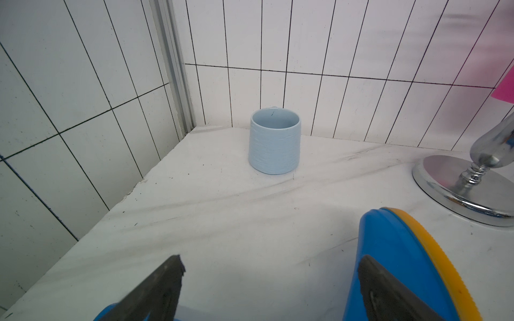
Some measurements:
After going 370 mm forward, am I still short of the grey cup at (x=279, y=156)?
No
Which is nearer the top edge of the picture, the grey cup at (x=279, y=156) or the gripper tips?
The grey cup at (x=279, y=156)
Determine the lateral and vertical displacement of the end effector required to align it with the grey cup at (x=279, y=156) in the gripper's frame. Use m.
0.032 m right, then 0.052 m down
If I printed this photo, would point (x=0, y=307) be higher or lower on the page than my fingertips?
Lower
